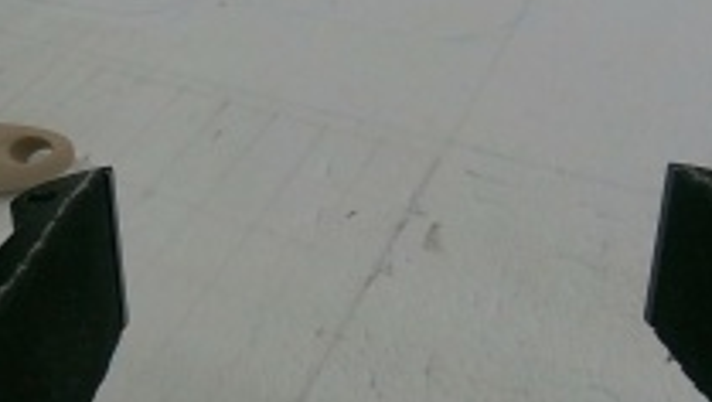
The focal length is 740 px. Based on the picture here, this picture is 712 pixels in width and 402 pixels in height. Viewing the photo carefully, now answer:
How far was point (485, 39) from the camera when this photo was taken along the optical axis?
27.5 cm

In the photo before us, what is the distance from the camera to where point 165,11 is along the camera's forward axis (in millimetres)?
304

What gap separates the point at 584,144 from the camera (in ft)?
0.763

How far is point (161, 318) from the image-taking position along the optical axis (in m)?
0.194

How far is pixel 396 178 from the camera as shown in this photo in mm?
227

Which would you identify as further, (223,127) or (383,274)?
(223,127)

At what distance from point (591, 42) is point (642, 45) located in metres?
0.017

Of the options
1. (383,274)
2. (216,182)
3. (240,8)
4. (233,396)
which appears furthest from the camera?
(240,8)

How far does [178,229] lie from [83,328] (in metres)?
0.131

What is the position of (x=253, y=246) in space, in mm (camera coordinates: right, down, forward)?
(-29, 13, 211)

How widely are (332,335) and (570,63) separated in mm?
137

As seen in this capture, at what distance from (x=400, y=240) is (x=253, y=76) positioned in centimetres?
9.4

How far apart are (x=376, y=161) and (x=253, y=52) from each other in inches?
3.07

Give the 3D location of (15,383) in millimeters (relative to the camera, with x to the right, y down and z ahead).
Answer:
(-33, 18, 70)

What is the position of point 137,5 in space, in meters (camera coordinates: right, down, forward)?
(-0.093, -0.084, 0.308)

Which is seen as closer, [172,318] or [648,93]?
[172,318]

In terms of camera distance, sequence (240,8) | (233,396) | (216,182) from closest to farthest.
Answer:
(233,396) → (216,182) → (240,8)

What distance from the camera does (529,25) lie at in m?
0.279

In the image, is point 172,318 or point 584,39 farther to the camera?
point 584,39

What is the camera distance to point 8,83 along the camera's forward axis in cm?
27.4

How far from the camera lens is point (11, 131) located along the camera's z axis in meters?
0.224

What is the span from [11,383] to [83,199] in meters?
0.027

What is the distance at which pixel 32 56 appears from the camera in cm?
28.7
